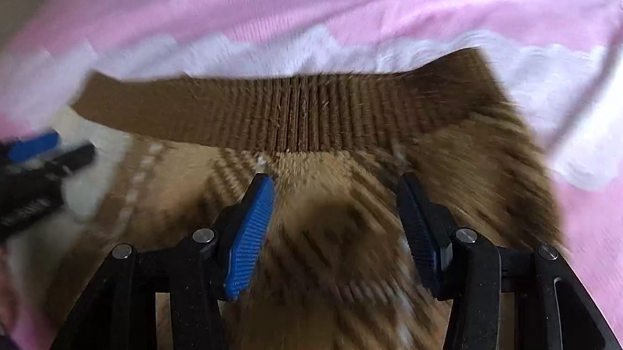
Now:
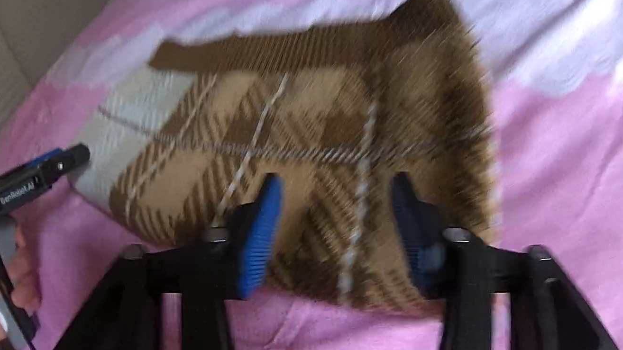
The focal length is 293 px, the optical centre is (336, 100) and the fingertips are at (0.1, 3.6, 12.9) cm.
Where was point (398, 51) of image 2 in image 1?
[432, 138]
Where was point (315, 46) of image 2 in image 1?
[301, 111]
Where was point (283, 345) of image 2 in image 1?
out of view
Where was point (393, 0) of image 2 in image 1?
[405, 52]
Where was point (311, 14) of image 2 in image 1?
[290, 60]
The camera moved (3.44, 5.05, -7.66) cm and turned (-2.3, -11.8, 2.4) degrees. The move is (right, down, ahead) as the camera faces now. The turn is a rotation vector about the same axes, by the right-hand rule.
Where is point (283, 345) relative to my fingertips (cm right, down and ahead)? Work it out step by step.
In image 1: out of view, so can't triangulate
Estimated depth ≈ 11.4 cm
Right of the camera ≈ -2.9 cm
Down from the camera ≈ 13.2 cm
Offset = (right, down, depth) − fingertips = (-2.9, 13.2, 11.4) − (0.1, 3.6, 12.9) = (-3.0, 9.6, -1.5) cm
Between the fingers? no
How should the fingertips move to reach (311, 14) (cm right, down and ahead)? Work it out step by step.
In image 1: (290, 60)
Lens distortion: small
Without the rotation = (290, 60) rotated by (2.3, 11.8, -2.4) degrees = (349, 49)
Parallax in x = 349 − 311 = 38 px
Pixels from centre = 349 − 336 = 13 px
Depth = (focal length × move right − pixels from centre × move ahead) / parallax = (293 × 3.44 − 13 × (-7.66)) / 38 = (1007.92 − (-99.58)) / 38 = 1107.5 / 38 = 29.1 cm
Right of the camera ≈ -2.6 cm
Down from the camera ≈ -8.8 cm
Offset = (right, down, depth) − fingertips = (-2.6, -8.8, 29.1) − (0.1, 3.6, 12.9) = (-2.7, -12.4, 16.2) cm
Between the fingers? no
